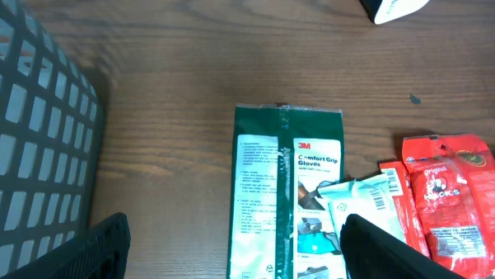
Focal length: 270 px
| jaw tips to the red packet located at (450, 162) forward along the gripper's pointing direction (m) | 0.188 |
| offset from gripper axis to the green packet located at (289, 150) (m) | 0.069 to the right / 0.090 down |
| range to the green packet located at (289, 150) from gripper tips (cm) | 24.3 |
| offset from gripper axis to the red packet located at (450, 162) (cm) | 24.8 to the right / 9.0 down |
